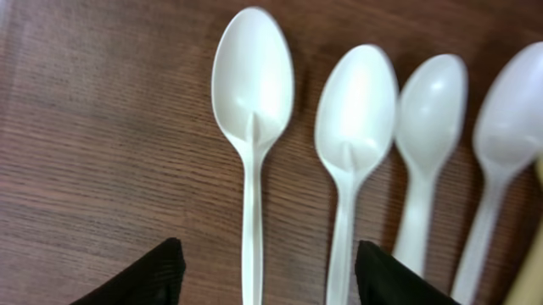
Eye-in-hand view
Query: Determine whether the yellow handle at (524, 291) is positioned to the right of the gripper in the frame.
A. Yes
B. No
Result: A
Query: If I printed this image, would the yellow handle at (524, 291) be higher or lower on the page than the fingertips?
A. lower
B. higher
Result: A
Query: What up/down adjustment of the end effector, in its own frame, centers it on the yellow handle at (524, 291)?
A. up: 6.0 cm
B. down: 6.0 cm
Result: B
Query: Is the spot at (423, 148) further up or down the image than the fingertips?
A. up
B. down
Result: A
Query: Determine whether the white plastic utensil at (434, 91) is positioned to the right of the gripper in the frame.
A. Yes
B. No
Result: A
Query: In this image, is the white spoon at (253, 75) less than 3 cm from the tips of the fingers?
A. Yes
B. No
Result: B
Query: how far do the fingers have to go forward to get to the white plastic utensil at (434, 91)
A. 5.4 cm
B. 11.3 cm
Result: A
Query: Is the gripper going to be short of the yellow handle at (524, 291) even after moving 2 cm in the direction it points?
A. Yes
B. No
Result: A
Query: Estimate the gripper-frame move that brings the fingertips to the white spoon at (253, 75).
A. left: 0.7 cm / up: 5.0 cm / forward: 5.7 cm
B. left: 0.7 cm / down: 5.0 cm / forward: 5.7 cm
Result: A
